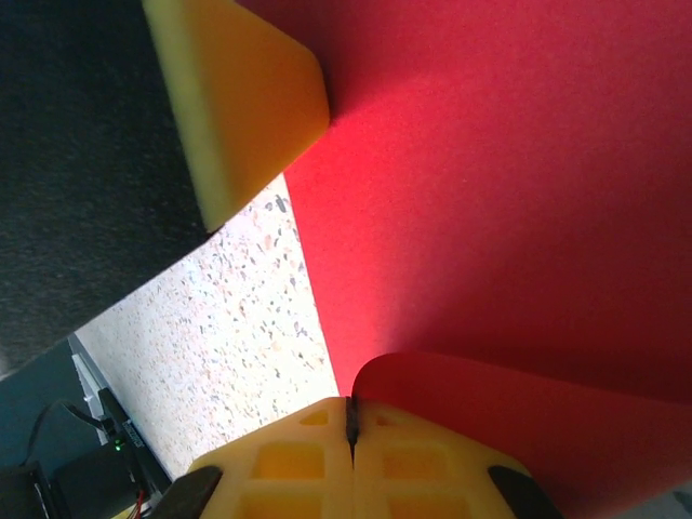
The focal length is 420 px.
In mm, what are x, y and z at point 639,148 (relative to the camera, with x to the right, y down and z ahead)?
(36, -14, 51)

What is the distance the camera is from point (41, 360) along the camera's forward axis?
1.967ft

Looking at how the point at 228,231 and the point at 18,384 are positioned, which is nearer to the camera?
the point at 228,231

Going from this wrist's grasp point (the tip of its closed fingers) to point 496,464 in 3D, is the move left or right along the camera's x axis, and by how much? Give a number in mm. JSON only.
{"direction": "right", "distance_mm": 21}

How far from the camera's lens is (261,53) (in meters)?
0.066

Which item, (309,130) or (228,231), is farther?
(228,231)

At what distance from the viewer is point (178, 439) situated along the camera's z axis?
28.1cm

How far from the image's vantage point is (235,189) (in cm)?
6.2

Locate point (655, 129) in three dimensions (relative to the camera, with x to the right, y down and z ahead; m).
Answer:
(0.036, -0.016, 0.049)

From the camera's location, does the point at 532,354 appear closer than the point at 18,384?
Yes

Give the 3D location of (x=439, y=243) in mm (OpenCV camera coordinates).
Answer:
(17, -4, 77)

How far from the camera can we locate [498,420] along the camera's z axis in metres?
0.067

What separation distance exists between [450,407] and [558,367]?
0.019 metres

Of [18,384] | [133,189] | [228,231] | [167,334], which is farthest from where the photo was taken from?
[18,384]

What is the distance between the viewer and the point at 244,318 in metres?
0.148

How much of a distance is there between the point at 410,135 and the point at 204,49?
3.6 cm

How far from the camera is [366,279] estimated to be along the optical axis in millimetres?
95

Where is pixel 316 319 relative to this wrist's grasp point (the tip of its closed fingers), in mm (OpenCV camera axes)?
(-10, -20, 22)

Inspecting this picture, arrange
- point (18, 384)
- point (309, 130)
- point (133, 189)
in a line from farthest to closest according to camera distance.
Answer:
point (18, 384), point (309, 130), point (133, 189)

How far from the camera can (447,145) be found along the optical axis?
0.232 feet

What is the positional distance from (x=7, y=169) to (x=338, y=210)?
59 mm

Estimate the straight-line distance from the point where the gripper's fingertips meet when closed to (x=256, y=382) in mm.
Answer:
73

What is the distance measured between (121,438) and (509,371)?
0.437 metres

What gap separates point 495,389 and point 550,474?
1.4 cm

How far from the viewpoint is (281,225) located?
0.375ft

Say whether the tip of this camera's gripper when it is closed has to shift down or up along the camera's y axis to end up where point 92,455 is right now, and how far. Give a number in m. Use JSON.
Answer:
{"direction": "down", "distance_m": 0.141}
